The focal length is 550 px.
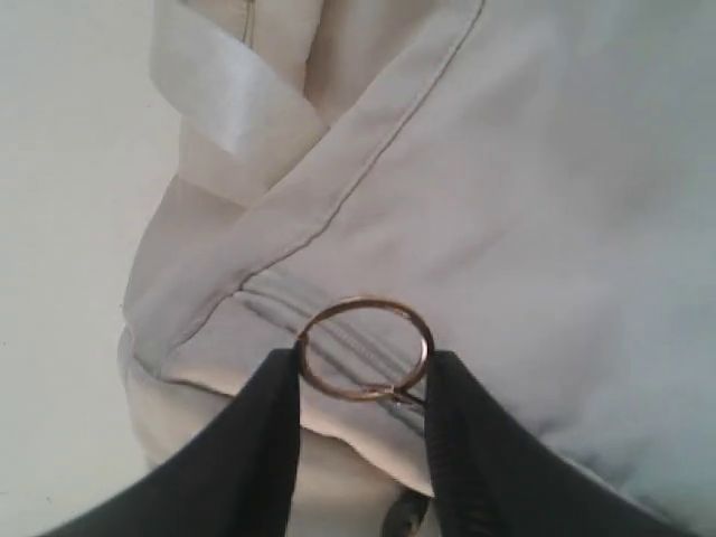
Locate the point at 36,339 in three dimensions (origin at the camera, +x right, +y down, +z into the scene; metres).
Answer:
(-0.255, 0.076, 0.443)

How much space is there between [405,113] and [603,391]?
12.1 cm

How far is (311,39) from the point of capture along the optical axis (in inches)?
9.13

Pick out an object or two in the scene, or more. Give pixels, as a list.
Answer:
- metal zipper pull ring (415, 324)

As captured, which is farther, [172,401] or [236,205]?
[236,205]

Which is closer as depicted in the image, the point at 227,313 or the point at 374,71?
the point at 227,313

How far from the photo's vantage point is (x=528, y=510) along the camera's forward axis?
0.203 ft

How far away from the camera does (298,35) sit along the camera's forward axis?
0.230 meters

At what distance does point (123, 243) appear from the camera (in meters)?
0.397

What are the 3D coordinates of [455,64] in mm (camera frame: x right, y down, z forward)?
(37, -68, 208)

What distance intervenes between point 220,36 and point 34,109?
0.851 feet

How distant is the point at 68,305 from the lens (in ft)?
1.395

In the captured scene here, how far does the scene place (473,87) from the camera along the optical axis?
205 mm

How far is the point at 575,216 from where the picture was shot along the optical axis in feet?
0.649

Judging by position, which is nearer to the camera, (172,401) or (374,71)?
(172,401)

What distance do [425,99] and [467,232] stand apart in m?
0.053

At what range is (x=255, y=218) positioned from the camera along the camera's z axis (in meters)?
0.204

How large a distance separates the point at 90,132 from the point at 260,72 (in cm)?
23.4
